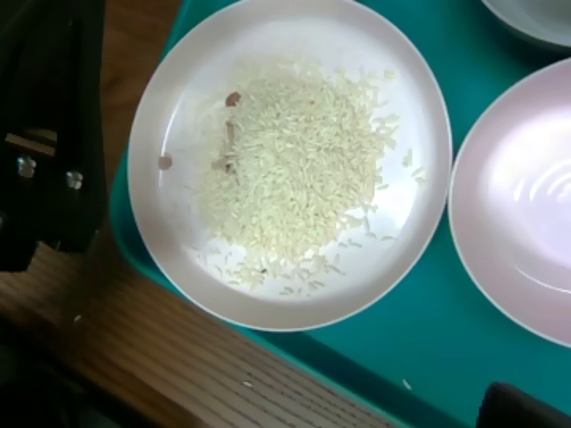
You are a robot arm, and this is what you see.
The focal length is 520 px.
[request] Range to the pink plate seen at (291, 160), in centimetres?
[reply] 28.3 cm.
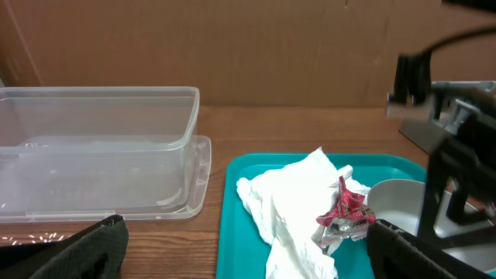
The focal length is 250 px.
[request] Range to the grey bowl seen at (395, 194), in centimetres?
[reply] 29.9 cm.
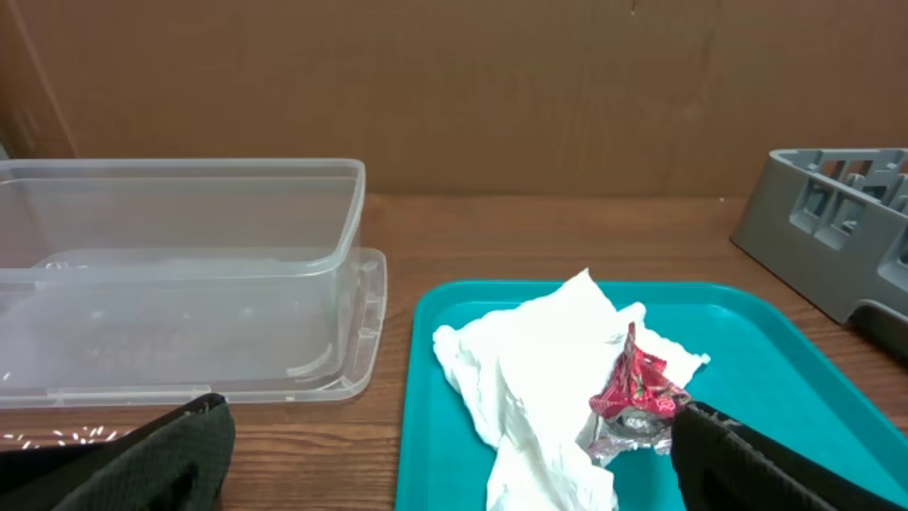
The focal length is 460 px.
[request] Range to the napkin seen at (525, 369), in centimetres?
[reply] 30.4 cm.
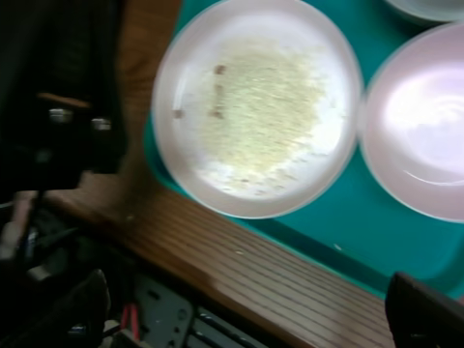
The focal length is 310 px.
[request] Range to the plate seen at (258, 101), in centimetres?
[reply] 26.4 cm.
